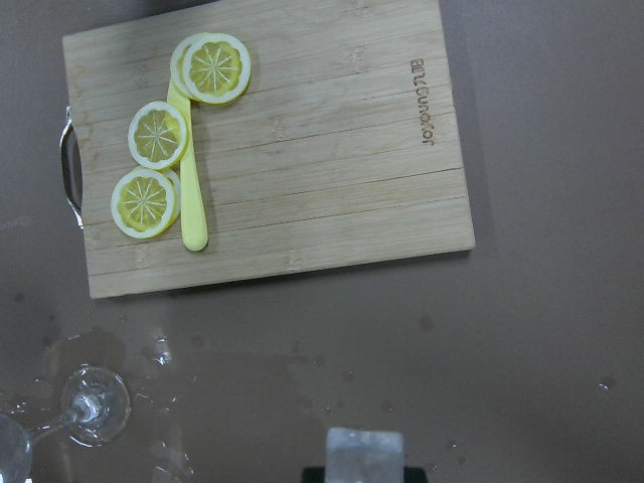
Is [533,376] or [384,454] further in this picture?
[533,376]

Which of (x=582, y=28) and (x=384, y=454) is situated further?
(x=582, y=28)

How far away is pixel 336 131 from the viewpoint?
0.380 m

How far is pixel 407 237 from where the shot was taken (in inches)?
14.53

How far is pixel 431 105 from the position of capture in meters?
0.369

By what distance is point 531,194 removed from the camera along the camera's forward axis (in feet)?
1.214

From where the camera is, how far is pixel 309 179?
15.03 inches

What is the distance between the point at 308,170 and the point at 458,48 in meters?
0.159

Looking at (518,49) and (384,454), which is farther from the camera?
(518,49)

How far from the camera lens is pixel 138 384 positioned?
1.368 feet

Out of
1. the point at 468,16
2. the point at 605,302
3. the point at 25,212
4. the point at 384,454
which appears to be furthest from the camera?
the point at 25,212

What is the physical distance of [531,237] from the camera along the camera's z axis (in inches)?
14.53

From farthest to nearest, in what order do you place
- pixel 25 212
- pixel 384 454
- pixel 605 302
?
pixel 25 212 > pixel 605 302 > pixel 384 454

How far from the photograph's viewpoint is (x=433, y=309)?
0.379 meters

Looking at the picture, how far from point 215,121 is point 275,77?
0.203ft

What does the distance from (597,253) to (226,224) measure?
0.296 m

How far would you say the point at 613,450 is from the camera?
0.354m

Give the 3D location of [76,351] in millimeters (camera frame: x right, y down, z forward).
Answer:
(-226, 103, 427)

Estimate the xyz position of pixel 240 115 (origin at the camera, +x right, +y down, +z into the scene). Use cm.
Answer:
(-6.9, -10.5, 39.2)

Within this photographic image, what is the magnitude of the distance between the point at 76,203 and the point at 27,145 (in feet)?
0.259

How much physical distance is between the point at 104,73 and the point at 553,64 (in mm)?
381

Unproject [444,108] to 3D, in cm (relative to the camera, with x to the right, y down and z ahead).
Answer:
(9.5, -10.4, 36.7)

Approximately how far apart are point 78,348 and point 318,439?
9.18 inches
